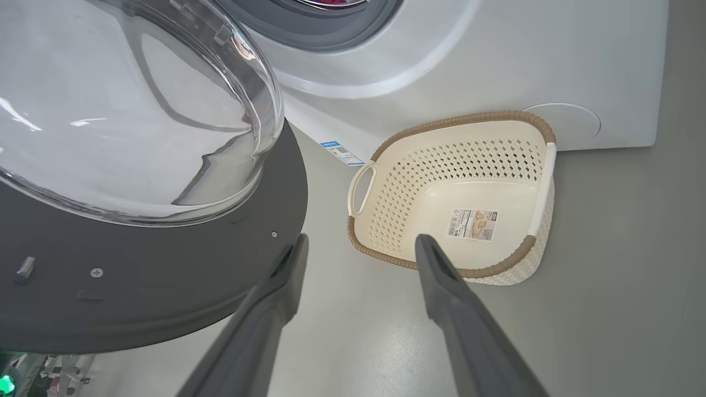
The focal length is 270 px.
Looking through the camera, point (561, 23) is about 24.2 cm away.
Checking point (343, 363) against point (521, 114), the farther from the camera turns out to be point (343, 363).
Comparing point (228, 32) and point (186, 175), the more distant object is point (228, 32).
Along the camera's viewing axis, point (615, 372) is 28.5 cm out.
